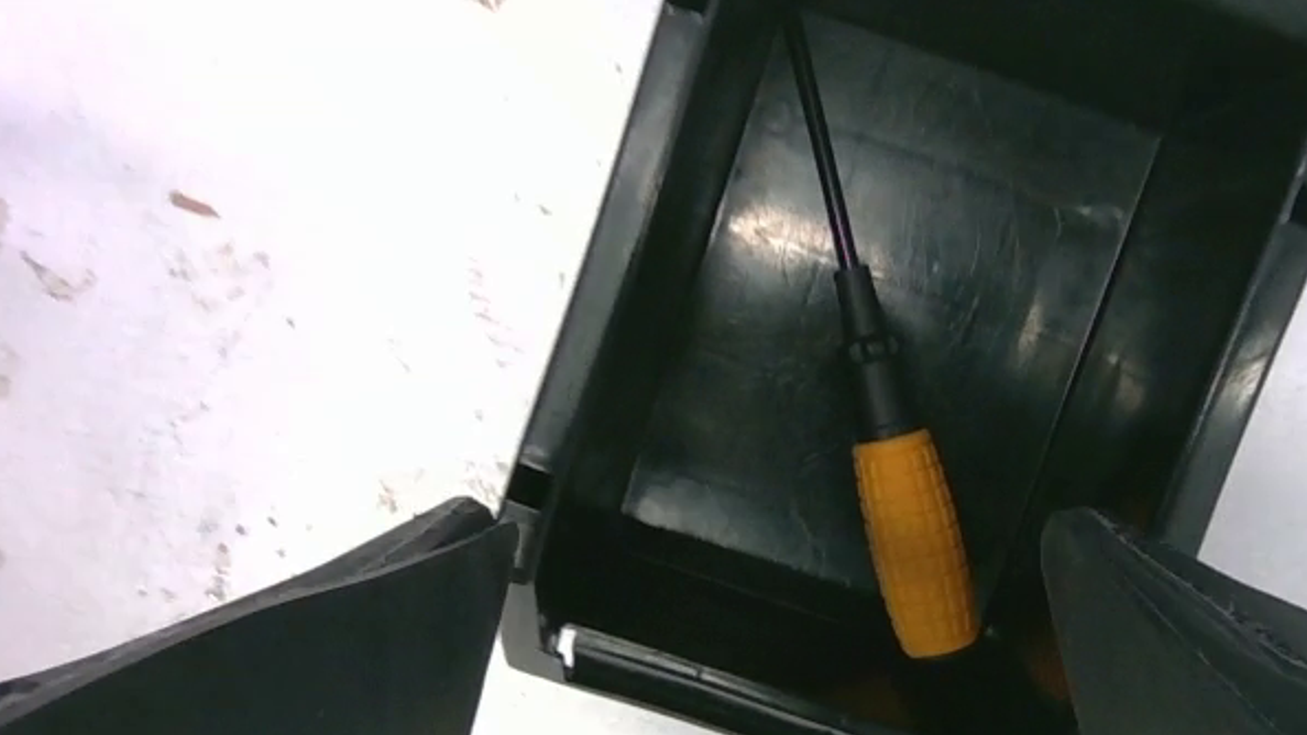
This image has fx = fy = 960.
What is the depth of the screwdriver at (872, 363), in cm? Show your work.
Actual span ~ 15.6 cm
Endpoints: (790, 20), (942, 655)
Span in the image = sqrt((942 - 790)**2 + (655 - 20)**2) = 653 px
Distance = focal length * actual span / span in the image = 960 * 15.6 / 653 = 22.9 cm
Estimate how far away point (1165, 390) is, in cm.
18.2
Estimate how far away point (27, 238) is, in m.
0.242
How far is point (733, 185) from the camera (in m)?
0.236
